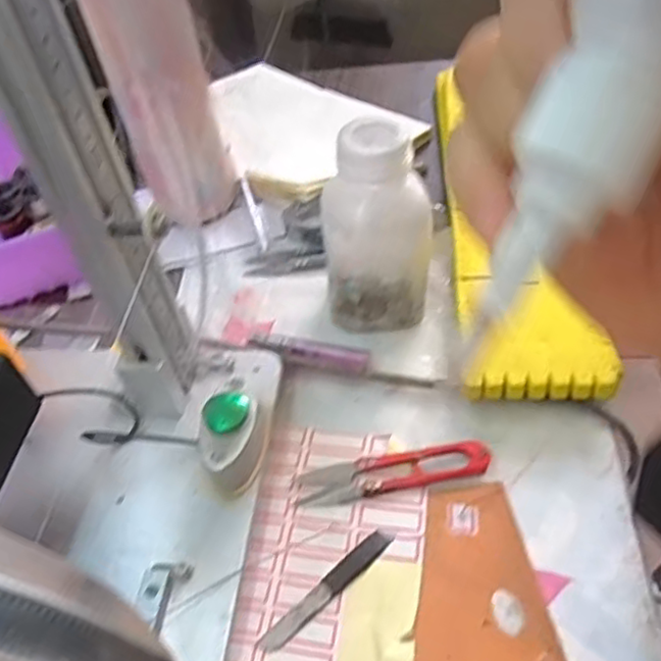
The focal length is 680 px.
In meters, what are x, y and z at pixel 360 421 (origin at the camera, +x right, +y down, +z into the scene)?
(0.017, 0.052, 0.385)

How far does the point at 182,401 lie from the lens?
1.245 ft

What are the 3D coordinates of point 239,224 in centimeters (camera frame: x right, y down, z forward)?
(-6.9, -8.0, 51.6)

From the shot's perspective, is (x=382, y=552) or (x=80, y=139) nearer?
(x=80, y=139)

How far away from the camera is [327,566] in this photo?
1.069ft

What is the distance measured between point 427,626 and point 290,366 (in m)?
0.168

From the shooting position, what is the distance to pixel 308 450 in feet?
1.225

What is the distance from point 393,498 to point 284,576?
67 millimetres

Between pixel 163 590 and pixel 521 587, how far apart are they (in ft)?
0.539

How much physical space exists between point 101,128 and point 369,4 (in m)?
1.699

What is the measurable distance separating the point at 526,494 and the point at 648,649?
0.084m

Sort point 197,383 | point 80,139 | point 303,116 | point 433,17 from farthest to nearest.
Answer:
point 433,17 → point 303,116 → point 197,383 → point 80,139

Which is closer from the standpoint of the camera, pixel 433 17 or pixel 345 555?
pixel 345 555

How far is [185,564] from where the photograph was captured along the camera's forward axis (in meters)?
0.312

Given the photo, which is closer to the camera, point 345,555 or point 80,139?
point 80,139

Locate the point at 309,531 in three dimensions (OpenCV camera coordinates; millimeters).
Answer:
(-11, 101, 338)

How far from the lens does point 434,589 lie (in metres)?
0.314

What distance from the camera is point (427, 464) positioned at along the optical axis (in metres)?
0.355

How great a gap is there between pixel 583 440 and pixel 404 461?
95 mm

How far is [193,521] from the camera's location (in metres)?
0.330

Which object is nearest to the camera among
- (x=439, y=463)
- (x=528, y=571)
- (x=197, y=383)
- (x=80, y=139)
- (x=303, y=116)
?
(x=80, y=139)

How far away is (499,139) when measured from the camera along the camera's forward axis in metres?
0.147

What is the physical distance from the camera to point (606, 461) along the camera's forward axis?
1.156ft
